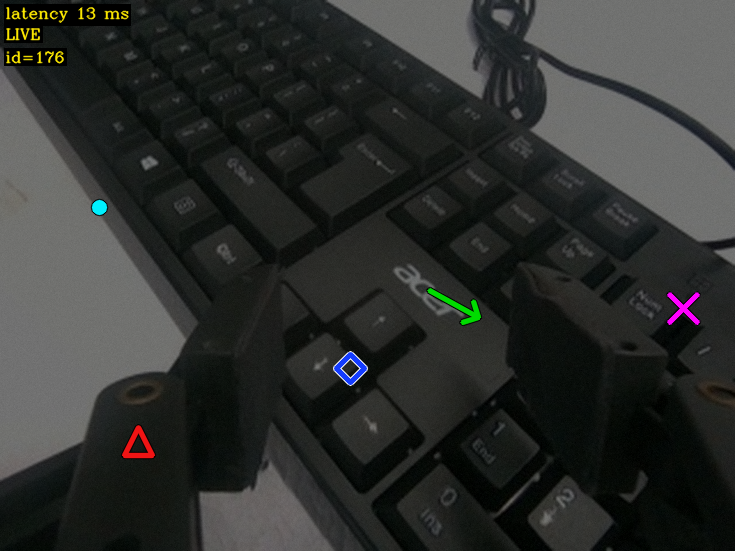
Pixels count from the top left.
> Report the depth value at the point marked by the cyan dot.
The camera is 17.2 cm from the point marked by the cyan dot.
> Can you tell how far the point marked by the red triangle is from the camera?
Roughly 5.7 cm.
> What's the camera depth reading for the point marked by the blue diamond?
About 12.1 cm from the camera.
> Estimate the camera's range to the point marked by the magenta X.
The camera is 13.6 cm from the point marked by the magenta X.
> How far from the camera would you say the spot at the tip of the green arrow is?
I'd say 13.3 cm.
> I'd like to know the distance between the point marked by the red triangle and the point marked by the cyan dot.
Looks like 14.0 cm.
